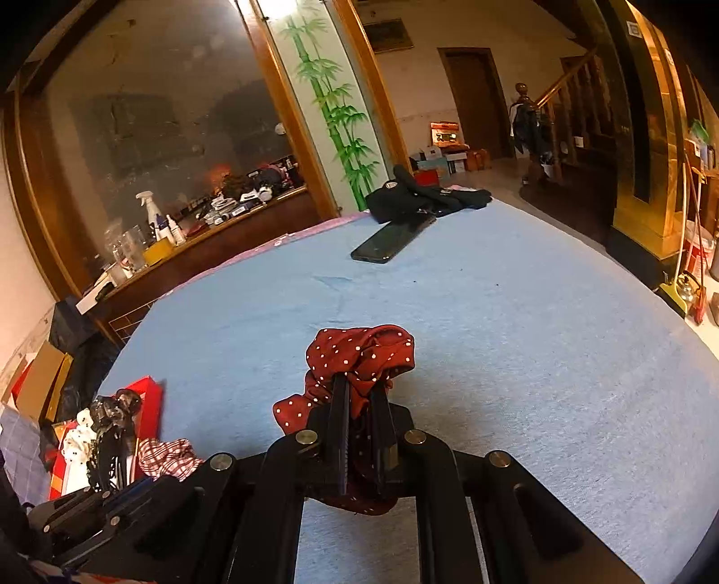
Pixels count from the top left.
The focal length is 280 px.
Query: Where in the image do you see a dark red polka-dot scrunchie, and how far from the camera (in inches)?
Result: [360, 351], 4.6 inches
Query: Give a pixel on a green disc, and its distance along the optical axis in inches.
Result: I don't see the green disc anywhere in the frame.
